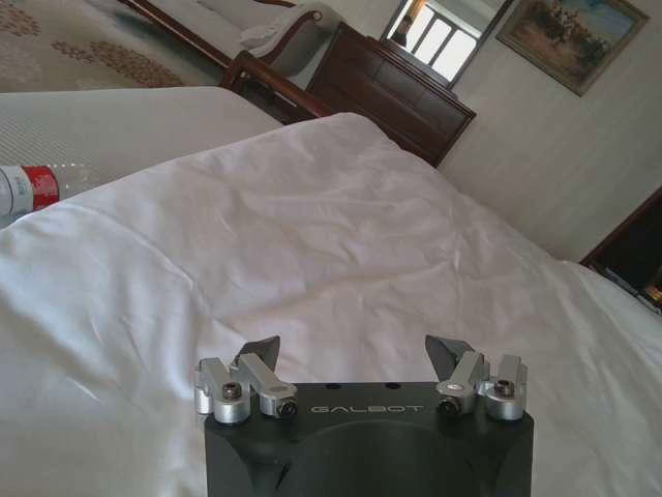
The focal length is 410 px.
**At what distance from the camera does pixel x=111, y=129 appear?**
roughly 0.89 m

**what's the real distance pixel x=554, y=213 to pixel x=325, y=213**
roughly 3.34 m

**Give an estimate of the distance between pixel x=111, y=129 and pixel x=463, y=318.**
roughly 0.82 m

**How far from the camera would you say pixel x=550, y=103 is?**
roughly 3.12 m

